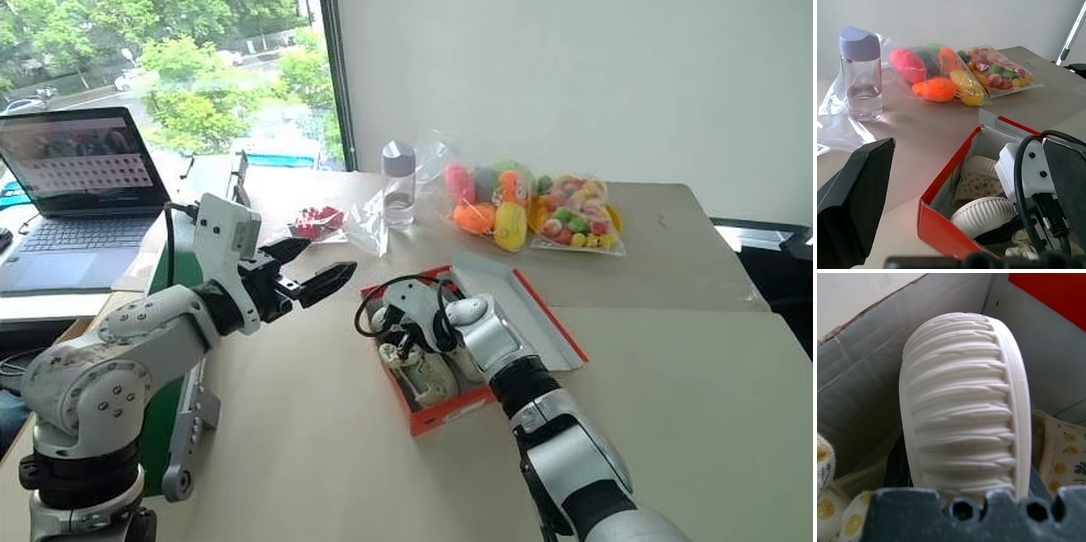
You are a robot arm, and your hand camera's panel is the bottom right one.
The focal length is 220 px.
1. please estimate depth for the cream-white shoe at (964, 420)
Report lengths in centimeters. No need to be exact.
6 cm
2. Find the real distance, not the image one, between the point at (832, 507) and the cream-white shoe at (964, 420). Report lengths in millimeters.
47 mm
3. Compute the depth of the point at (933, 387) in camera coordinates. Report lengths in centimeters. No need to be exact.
6 cm
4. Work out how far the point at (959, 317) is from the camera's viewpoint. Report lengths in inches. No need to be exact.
3 in
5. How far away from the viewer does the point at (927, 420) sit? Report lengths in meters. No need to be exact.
0.06 m
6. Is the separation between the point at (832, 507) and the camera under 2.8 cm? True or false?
False
